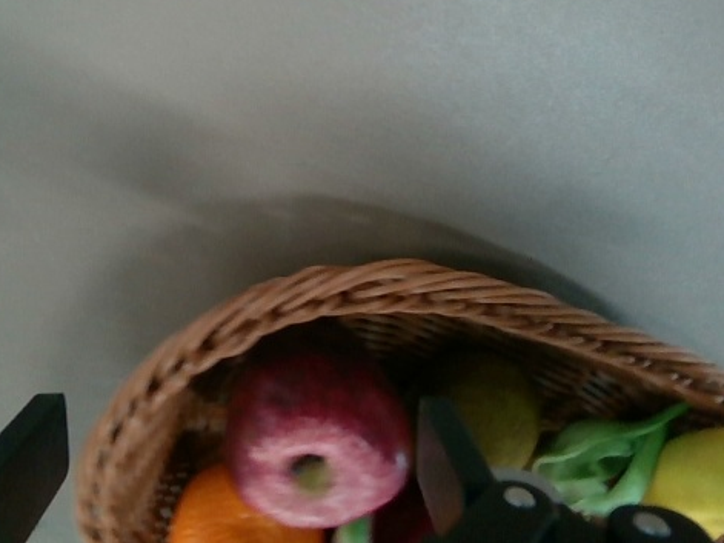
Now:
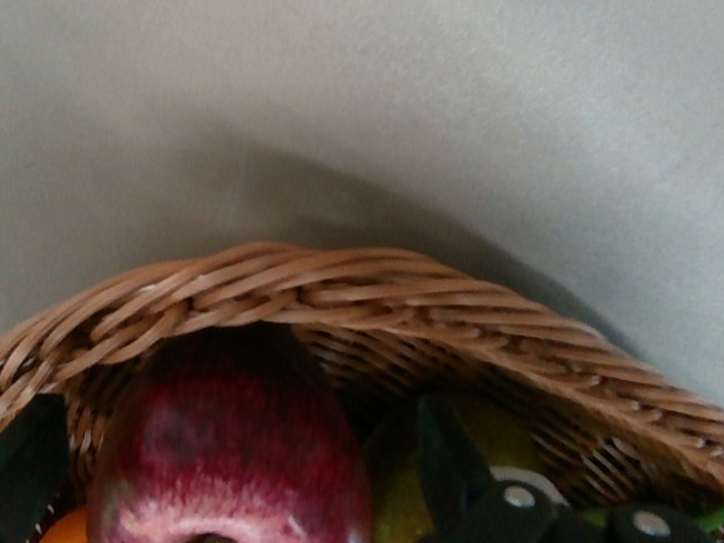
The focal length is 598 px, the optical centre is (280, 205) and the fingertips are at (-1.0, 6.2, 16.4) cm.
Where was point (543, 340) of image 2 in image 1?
[509, 304]
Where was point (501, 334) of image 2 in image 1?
[480, 304]
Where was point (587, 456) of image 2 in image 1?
[580, 387]
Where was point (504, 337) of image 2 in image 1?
[482, 305]
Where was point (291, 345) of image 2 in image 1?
[343, 331]
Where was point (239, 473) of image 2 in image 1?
[320, 413]
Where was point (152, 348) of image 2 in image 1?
[255, 343]
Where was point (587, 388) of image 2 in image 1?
[545, 332]
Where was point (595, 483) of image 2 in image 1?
[589, 408]
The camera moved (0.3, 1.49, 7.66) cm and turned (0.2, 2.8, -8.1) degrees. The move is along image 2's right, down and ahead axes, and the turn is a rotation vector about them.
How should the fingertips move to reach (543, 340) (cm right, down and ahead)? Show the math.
In image 1: (509, 304)
Lens distortion: small
Without the rotation = (509, 304) rotated by (-0.2, -2.8, 8.1) degrees = (460, 333)
Shift in x = 460 - 543 = -83 px
Pixels from centre = 460 - 280 = 180 px
Depth = (focal length × move right - pixels from centre × move ahead) / shift = (598 × 0.3 - 180 × 7.66) / (-83) = (179.4 - 1378.8) / (-83) = -1199.4 / (-83) = 14.5 cm
Right of the camera = (x - centre x) × depth / focal length = (543 - 280) × 14.5 / 598 = 6.4 cm
Down from the camera = (y - centre y) × depth / focal length = (340 - 205) × 14.5 / 598 = 3.3 cm
From the fingertips = (right, down, depth) - fingertips = (6.4, 3.3, 14.5) - (-1.0, 6.2, 16.4) = (7.4, -2.9, -1.9) cm
Would closing now pinch that exact spot? no
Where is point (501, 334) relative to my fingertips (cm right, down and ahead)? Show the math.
In image 1: (480, 304)
Lens distortion: small
Without the rotation = (480, 304) rotated by (-0.2, -2.8, 8.1) degrees = (432, 329)
Shift in x = 432 - 501 = -69 px
Pixels from centre = 432 - 280 = 152 px
Depth = (focal length × move right - pixels from centre × move ahead) / shift = (598 × 0.3 - 152 × 7.66) / (-69) = (179.4 - 1164.32) / (-69) = -984.92 / (-69) = 14.3 cm
Right of the camera = (x - centre x) × depth / focal length = (501 - 280) × 14.3 / 598 = 5.3 cm
Down from the camera = (y - centre y) × depth / focal length = (334 - 205) × 14.3 / 598 = 3.1 cm
From the fingertips = (right, down, depth) - fingertips = (5.3, 3.1, 14.3) - (-1.0, 6.2, 16.4) = (6.3, -3.1, -2.1) cm
Would closing now pinch that exact spot? no
